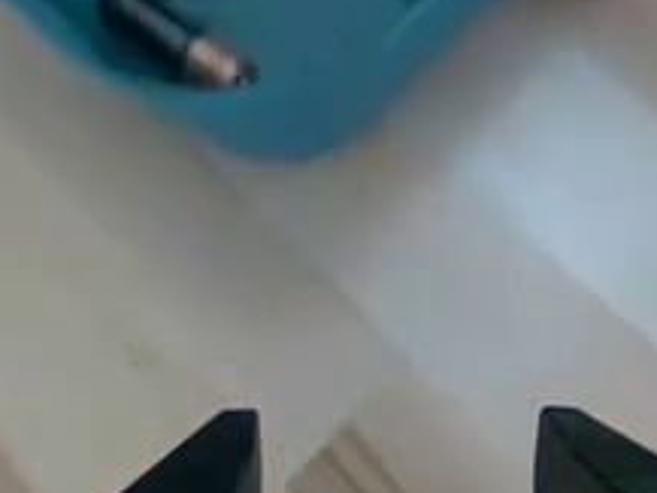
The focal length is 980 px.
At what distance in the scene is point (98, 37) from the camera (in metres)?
0.272

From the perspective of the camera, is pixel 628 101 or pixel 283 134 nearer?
pixel 283 134

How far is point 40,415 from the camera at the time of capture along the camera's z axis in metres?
0.258

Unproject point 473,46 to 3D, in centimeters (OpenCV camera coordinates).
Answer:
(3.8, -5.2, 26.2)

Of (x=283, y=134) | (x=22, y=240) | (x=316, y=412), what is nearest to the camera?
(x=283, y=134)

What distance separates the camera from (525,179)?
25.0cm

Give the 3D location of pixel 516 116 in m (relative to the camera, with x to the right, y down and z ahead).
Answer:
(0.048, -0.033, 0.255)

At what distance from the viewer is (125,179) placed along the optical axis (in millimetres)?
271

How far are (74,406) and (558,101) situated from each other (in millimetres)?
149

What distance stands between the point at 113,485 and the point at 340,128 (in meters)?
0.108

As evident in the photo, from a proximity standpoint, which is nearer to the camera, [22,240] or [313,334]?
[313,334]

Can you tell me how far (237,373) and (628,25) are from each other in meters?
0.134

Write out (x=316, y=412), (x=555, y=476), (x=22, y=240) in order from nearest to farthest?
(x=555, y=476), (x=316, y=412), (x=22, y=240)

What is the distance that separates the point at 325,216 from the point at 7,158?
0.095 m

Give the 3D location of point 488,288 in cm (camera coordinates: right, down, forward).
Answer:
(4.0, 1.1, 24.5)

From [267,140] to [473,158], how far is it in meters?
0.059

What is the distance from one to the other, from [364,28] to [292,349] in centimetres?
8.7

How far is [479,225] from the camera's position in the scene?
250 mm

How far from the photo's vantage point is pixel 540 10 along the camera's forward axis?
261mm

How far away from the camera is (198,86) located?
10.28 inches

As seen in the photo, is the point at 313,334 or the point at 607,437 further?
the point at 313,334

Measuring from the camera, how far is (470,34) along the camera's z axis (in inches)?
10.34

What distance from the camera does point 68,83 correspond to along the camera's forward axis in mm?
282
